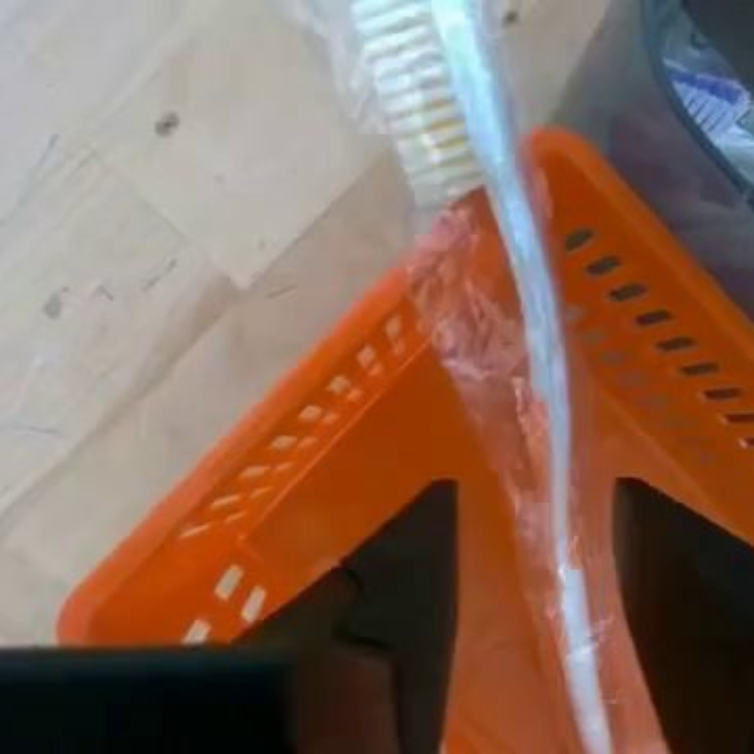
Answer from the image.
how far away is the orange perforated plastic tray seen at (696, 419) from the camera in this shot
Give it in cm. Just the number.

14.4

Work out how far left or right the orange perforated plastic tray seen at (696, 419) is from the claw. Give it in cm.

3.8 right

